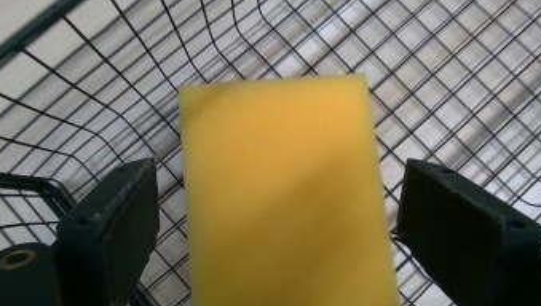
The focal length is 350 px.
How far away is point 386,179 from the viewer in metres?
0.155

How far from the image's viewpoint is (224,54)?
15.9 cm

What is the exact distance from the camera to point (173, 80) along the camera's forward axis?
0.155 meters

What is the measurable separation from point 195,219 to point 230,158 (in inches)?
0.91

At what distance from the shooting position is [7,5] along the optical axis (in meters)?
0.156

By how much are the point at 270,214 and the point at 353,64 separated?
86 millimetres

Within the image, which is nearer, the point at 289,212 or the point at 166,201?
the point at 289,212

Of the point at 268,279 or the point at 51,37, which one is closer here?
the point at 268,279

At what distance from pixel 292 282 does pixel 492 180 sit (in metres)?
0.106

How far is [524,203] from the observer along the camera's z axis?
0.157 meters

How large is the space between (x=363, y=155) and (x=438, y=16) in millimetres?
92

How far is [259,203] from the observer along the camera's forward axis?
0.376 ft

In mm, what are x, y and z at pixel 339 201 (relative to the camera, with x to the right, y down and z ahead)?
(23, 16, 117)

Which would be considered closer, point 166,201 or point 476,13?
point 166,201

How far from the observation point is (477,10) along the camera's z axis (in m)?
0.168

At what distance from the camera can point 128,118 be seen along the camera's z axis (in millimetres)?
151

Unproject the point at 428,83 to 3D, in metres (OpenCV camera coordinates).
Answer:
(0.071, -0.031, 0.162)
